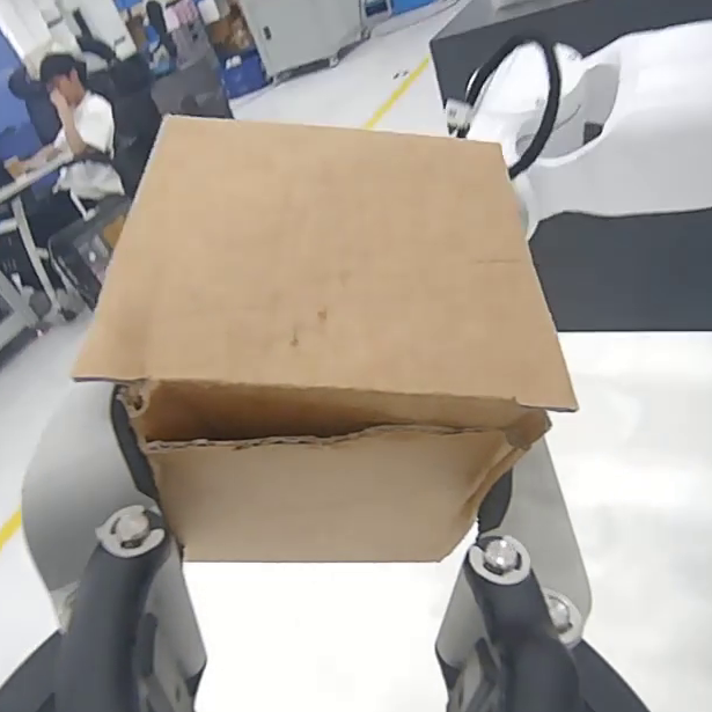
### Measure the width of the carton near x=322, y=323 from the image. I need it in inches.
3in

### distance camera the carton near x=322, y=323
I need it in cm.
10cm

